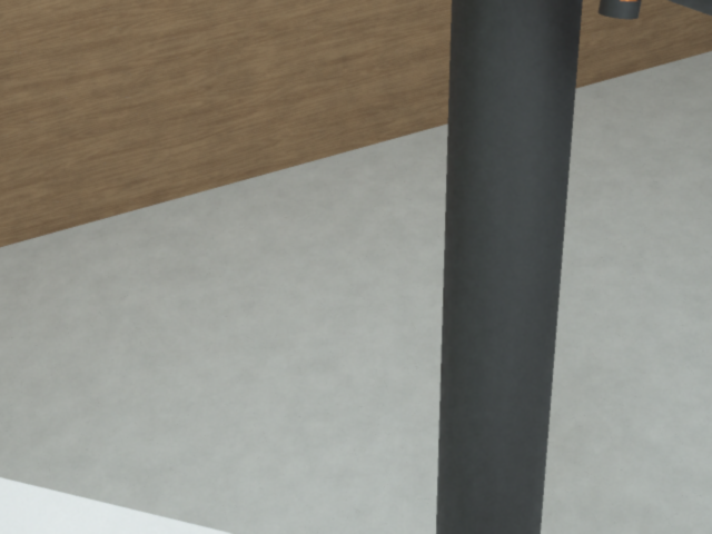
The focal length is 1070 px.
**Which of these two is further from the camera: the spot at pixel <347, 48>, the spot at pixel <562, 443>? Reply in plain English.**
In this photo, of the spot at pixel <347, 48> and the spot at pixel <562, 443>, the more distant one is the spot at pixel <347, 48>.

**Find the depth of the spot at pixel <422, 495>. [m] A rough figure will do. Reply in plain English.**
In camera coordinates, the spot at pixel <422, 495> has a depth of 2.0 m.

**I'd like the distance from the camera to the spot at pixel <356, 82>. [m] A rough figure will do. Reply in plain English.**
The range from the camera to the spot at pixel <356, 82> is 2.9 m.

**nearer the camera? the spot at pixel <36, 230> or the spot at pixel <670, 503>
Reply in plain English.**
The spot at pixel <36, 230> and the spot at pixel <670, 503> differ in depth, and the closer of them is the spot at pixel <670, 503>.

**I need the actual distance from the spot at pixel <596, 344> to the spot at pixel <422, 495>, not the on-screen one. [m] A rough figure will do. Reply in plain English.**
The direct distance between the spot at pixel <596, 344> and the spot at pixel <422, 495> works out to 0.6 m.

